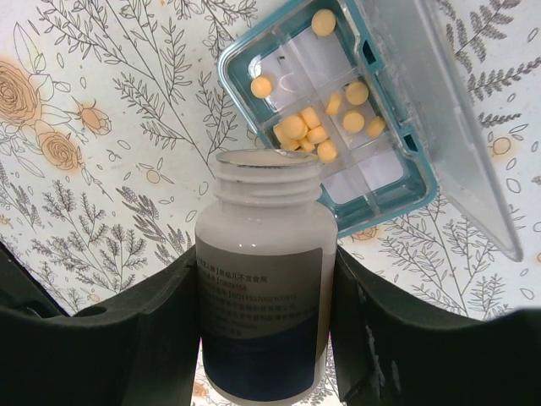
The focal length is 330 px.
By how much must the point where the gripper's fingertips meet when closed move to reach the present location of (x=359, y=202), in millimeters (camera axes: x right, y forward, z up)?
(51, 36, 21)

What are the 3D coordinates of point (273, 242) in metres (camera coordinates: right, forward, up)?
(0.001, 0.097, -0.010)

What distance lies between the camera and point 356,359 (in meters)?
0.10

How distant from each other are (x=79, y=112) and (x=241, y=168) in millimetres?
151

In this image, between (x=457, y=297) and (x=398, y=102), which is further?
(x=457, y=297)

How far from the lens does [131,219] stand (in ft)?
0.77

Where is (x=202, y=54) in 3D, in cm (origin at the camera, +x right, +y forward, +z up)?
(-3.5, 16.7, 7.7)

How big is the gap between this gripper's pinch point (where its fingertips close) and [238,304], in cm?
4.8

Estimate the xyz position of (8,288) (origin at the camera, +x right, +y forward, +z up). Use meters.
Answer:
(-0.243, 0.305, -0.076)

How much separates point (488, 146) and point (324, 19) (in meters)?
0.10

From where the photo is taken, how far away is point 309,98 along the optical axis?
0.17m

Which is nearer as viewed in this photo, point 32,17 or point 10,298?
point 32,17

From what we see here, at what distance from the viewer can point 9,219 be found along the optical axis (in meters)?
0.26

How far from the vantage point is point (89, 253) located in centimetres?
25.9

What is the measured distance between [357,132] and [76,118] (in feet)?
0.54

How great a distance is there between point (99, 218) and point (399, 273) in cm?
21.1

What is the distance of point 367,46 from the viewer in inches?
5.53

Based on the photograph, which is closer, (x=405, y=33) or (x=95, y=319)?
(x=95, y=319)

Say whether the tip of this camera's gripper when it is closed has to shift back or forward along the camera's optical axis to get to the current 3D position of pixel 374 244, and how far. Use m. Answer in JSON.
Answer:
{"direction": "forward", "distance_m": 0.057}

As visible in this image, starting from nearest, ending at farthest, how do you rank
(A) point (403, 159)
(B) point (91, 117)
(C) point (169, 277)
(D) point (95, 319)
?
(D) point (95, 319), (C) point (169, 277), (A) point (403, 159), (B) point (91, 117)

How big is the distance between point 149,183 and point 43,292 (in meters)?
0.18

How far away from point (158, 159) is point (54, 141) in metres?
0.07

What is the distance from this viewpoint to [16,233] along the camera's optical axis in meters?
0.26

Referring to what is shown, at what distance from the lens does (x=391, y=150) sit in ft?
0.56

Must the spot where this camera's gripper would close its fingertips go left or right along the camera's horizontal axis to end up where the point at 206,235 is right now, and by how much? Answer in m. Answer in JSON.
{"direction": "left", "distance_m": 0.019}

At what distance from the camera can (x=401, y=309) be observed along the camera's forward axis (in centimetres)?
7.6

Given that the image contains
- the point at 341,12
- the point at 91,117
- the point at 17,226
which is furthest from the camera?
the point at 17,226
